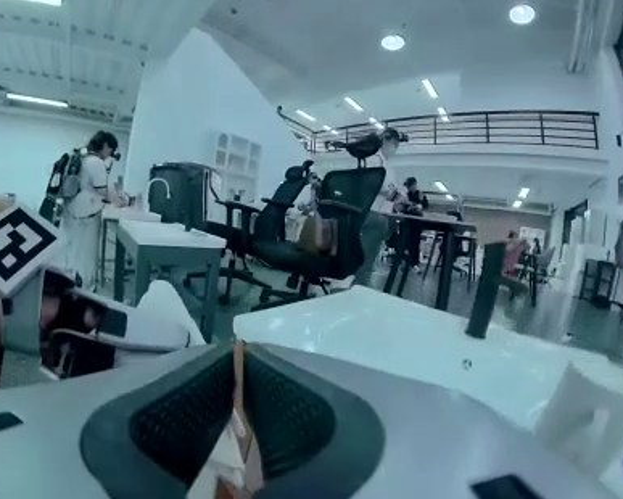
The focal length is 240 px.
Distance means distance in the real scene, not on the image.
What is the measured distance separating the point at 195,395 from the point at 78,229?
274.5 centimetres

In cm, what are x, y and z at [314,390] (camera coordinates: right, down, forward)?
(0.3, 4.5, 7.5)

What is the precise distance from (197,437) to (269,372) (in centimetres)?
3.7

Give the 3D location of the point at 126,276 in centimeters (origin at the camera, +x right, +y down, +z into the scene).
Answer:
(-138.4, 25.0, 151.0)

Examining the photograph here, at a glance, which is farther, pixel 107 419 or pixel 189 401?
pixel 189 401

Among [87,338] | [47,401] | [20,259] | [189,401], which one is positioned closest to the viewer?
[47,401]

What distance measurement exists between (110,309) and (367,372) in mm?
185

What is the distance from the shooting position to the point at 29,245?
105 millimetres

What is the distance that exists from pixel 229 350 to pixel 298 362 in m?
0.030

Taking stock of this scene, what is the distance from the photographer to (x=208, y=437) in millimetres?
82

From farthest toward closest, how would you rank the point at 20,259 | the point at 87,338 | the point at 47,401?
the point at 87,338 > the point at 20,259 > the point at 47,401

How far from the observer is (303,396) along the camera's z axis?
0.077m

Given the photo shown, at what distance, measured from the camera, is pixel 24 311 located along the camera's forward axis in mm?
89

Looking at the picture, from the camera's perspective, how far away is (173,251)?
3.323 feet

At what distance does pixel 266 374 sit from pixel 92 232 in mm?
2715

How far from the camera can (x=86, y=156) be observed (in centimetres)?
153.7

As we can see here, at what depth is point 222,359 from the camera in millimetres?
94

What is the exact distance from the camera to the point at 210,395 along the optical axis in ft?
0.277

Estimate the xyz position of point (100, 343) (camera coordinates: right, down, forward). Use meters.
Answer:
(-0.158, 0.083, 0.141)

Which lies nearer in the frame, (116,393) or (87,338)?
(116,393)

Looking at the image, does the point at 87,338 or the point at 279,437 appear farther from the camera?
the point at 87,338

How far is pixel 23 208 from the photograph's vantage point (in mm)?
111

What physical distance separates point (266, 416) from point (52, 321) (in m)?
0.172
